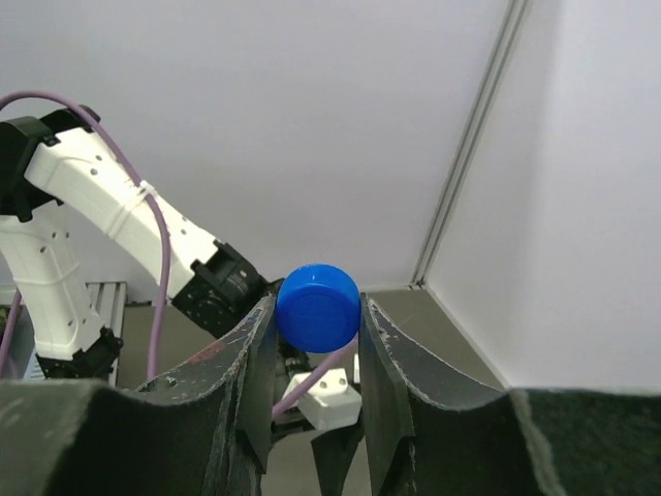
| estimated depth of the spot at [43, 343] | 49.1 centimeters |
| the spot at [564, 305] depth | 72.8 centimeters |
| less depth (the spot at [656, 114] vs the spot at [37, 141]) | the spot at [37, 141] |
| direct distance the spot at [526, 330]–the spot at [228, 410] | 85.7 centimeters |
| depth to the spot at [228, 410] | 6.1 centimeters |
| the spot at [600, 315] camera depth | 66.7 centimeters |
